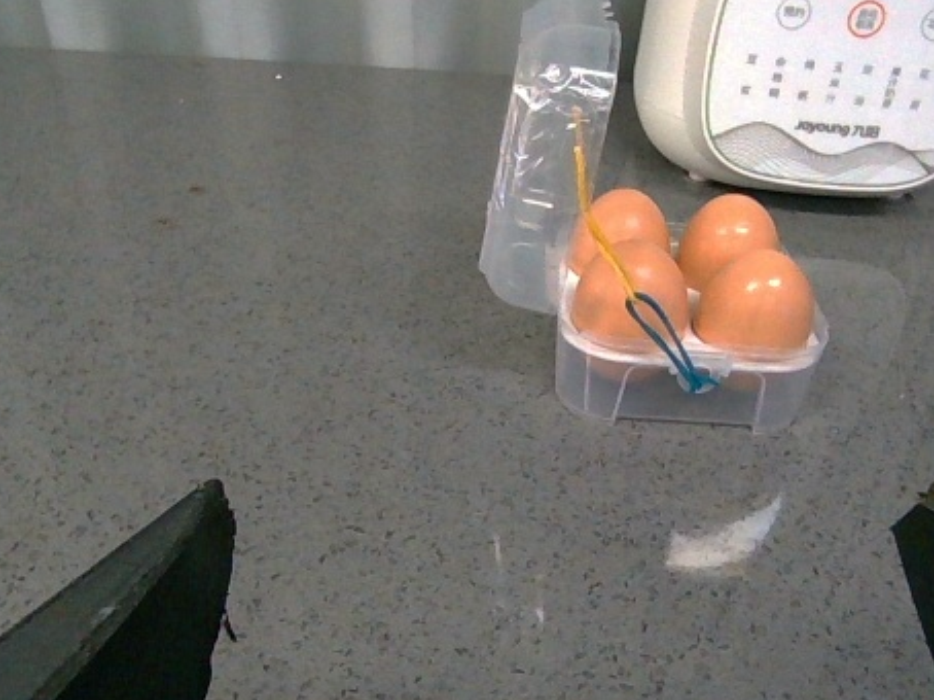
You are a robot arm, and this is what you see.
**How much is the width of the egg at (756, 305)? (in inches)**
approximately 1.6 in

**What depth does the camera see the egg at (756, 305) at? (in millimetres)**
approximately 290 mm

